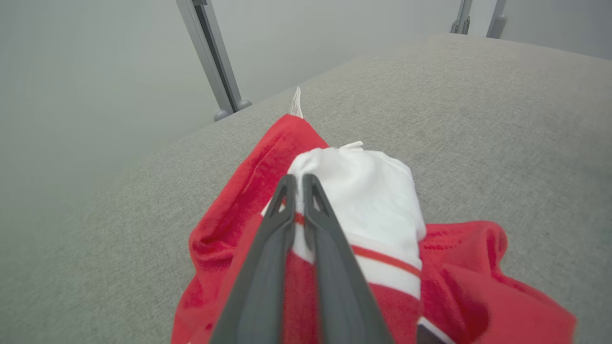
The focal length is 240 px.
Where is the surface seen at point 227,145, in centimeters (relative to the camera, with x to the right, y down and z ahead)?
(-8.6, -2.2, 26.2)

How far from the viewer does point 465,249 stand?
4.87 inches

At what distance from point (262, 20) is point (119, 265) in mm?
559

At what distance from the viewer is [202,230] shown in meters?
0.133

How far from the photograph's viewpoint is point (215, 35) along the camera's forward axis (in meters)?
0.504

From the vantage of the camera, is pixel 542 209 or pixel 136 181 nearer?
pixel 542 209

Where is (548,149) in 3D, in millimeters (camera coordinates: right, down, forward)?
(209, -14, 194)

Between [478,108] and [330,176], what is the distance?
8.91 inches

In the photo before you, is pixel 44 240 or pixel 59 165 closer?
pixel 44 240

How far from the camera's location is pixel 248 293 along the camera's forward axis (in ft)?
0.191

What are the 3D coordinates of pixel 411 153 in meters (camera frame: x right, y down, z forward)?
(0.094, -0.011, 0.208)

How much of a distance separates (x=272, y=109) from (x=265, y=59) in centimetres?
34.6

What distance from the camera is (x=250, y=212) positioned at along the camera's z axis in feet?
0.482

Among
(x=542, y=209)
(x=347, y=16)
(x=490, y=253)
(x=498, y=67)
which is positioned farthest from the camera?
(x=347, y=16)

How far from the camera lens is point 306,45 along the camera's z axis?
2.105ft

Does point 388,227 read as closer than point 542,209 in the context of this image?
Yes

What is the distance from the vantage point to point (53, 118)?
1.334 ft

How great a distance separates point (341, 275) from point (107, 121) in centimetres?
58.3

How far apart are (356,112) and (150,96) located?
0.447 m

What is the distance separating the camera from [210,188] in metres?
0.211

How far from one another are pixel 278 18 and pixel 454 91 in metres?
0.459

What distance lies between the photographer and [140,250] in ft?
0.567

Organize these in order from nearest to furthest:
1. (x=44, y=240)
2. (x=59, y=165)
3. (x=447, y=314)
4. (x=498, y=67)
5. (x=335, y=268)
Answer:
(x=335, y=268) < (x=447, y=314) < (x=44, y=240) < (x=498, y=67) < (x=59, y=165)
